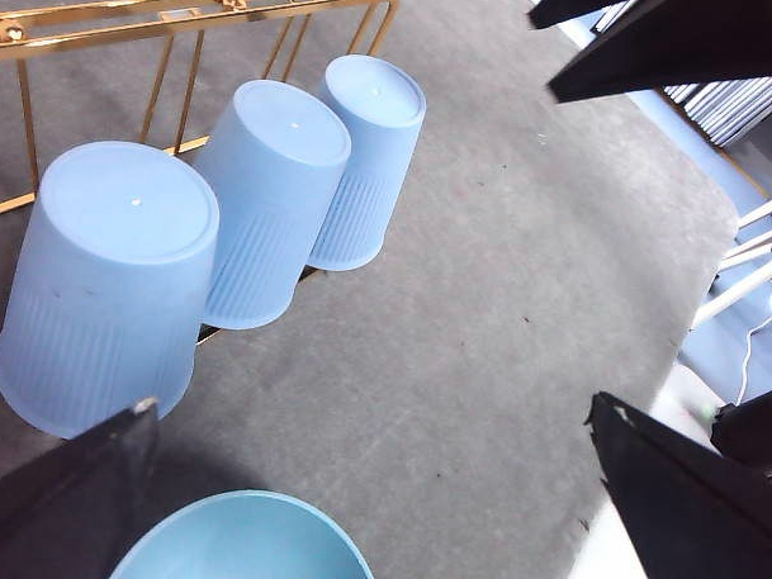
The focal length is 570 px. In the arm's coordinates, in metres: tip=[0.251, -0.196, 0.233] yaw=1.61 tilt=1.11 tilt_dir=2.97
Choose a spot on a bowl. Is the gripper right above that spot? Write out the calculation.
Bowl: at (246, 541)
Spot straight below the gripper: below the image
Error right in the image: about 0.012 m
Error up in the image: about 0.026 m
Image right, in the arm's axes = (cos(yaw), sin(yaw)) = (cos(1.61), sin(1.61)) = (-0.039, 0.999)
Image up, in the arm's axes = (-sin(yaw), cos(yaw)) = (-0.999, -0.039)
Move = error right * image right + error up * image up = 0.012 * (-0.039, 0.999) + 0.026 * (-0.999, -0.039) = (-0.026, 0.011) m
New position = tip + move = (0.251, -0.196) + (-0.026, 0.011) = (0.225, -0.185) m
Length of the move = sqrt((-0.026)^2 + 0.011^2) = 0.028 m
Lined up (within 0.02 m)? 0.028 >= 0.02, so no
